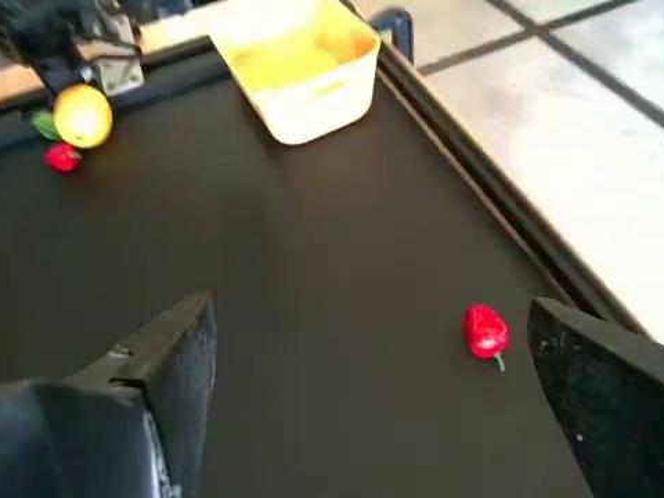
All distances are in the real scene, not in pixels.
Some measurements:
Kindly provide the distance between the spot at (51, 85) and the spot at (75, 195). 147 millimetres
Answer this for the image: the spot at (75, 195) closer to the camera than the spot at (592, 57)? Return a boolean. true
the depth at the spot at (574, 121)? 1626 millimetres
Which is closer to the camera if you compare the spot at (498, 428) and the spot at (107, 367)? the spot at (107, 367)
If you measured from the camera, would the spot at (51, 85) or the spot at (444, 347) be closer? the spot at (444, 347)
